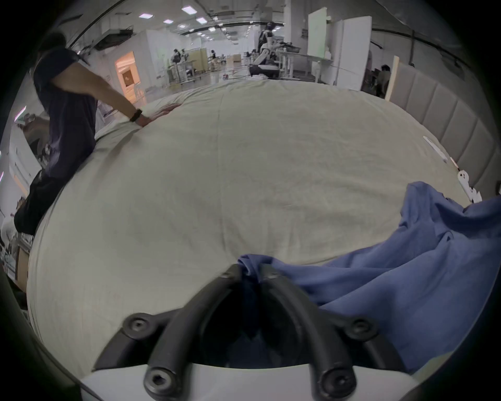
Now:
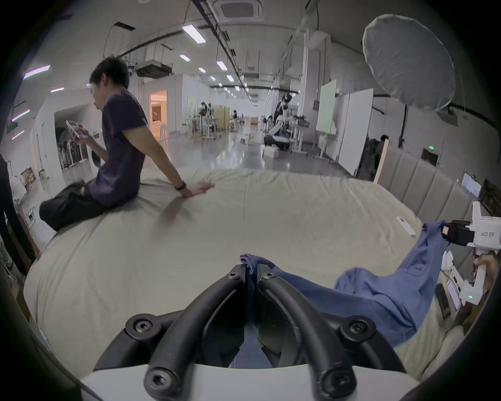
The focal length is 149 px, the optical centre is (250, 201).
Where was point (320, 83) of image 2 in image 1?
[307, 12]
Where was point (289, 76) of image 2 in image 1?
[270, 9]
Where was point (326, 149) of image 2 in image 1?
[321, 76]
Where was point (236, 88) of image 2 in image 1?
[211, 29]
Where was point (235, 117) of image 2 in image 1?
[214, 57]
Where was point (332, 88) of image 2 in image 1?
[322, 15]
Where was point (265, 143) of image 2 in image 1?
[251, 74]
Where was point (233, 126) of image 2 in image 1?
[214, 67]
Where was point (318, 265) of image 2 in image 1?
[364, 178]
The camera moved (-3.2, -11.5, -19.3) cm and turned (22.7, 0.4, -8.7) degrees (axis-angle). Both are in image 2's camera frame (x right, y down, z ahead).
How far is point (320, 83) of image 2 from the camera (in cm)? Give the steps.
Same point in image 1: (307, 12)
Lens distortion: too large to triangulate
Estimated depth ~ 409.3 cm
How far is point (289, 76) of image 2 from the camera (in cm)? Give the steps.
Same point in image 1: (270, 9)
Lens distortion: too large to triangulate
Estimated depth ~ 504.0 cm
